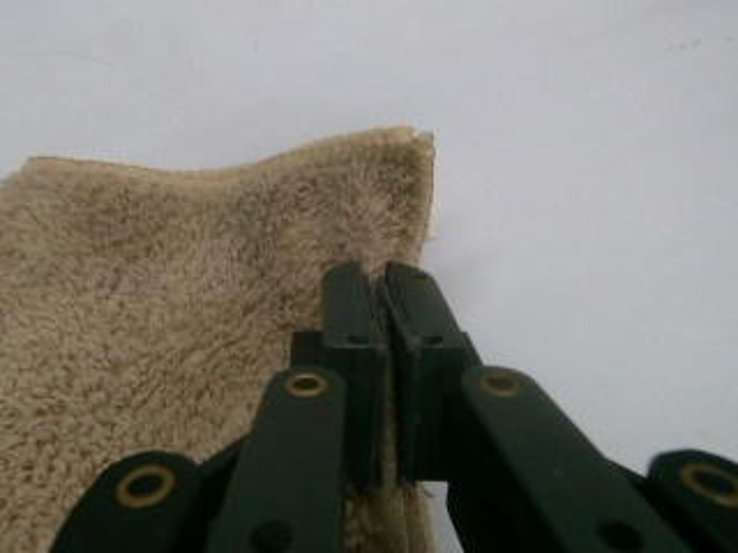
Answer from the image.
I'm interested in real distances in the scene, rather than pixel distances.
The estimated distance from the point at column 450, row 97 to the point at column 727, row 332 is 4.5 in.
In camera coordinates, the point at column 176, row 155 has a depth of 6.5 in.
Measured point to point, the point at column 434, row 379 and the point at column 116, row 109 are 6.3 in apart.
